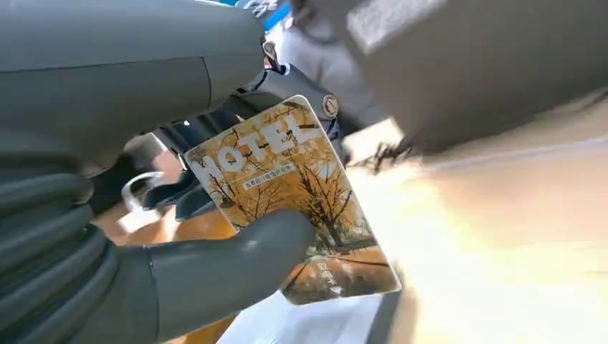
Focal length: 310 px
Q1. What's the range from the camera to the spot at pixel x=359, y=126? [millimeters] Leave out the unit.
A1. 752

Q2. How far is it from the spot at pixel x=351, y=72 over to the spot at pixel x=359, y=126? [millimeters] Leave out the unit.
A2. 129

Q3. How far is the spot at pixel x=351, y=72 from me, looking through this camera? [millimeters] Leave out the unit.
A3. 709

